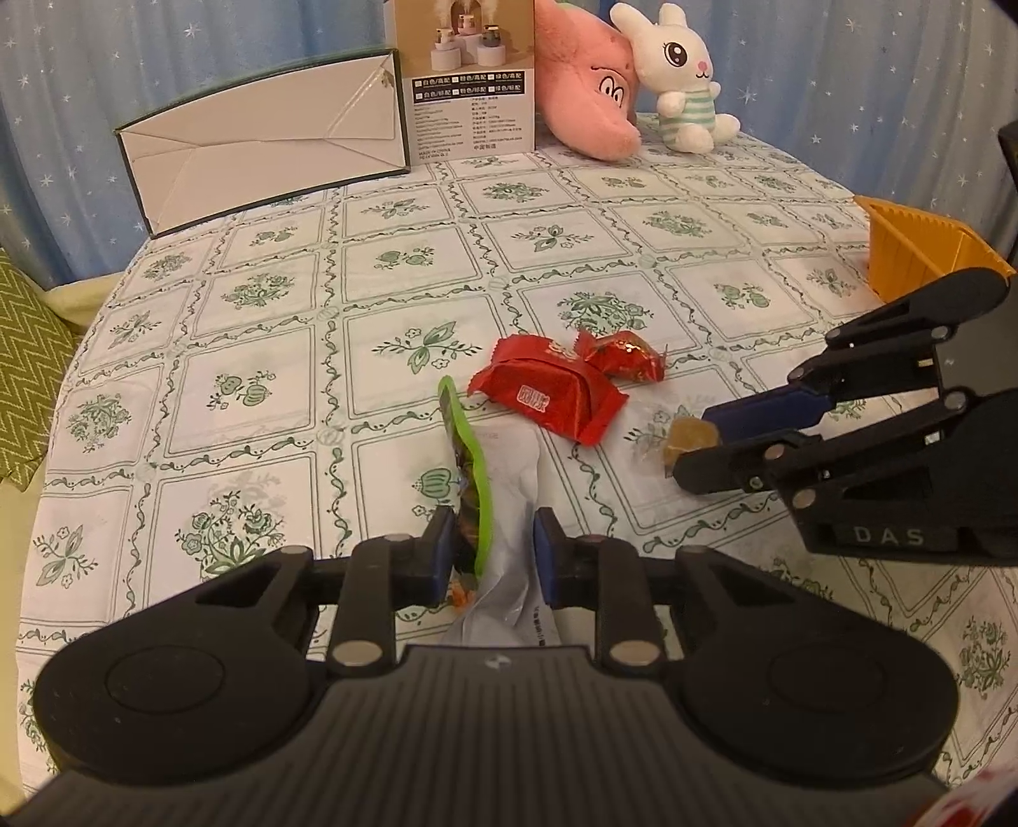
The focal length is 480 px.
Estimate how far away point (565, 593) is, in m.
0.095
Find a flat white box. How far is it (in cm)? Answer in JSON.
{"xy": [266, 144], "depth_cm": 34.5}
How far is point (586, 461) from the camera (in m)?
0.193
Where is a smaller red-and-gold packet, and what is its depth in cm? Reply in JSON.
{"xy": [625, 355], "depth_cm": 20.8}
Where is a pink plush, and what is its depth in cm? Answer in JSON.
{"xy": [585, 90], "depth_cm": 39.9}
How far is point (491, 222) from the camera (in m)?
0.328
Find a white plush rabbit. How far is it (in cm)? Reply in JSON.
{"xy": [678, 76], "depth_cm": 38.8}
